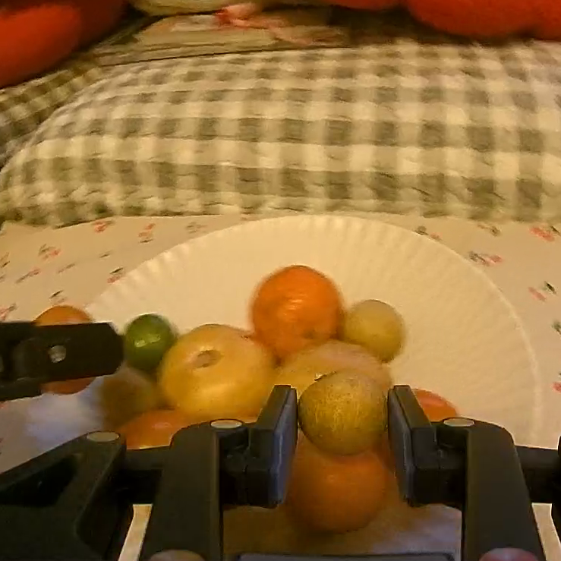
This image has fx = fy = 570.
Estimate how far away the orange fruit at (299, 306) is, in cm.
24.8
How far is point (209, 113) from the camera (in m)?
0.375
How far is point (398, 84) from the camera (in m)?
0.373
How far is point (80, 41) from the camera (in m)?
0.549
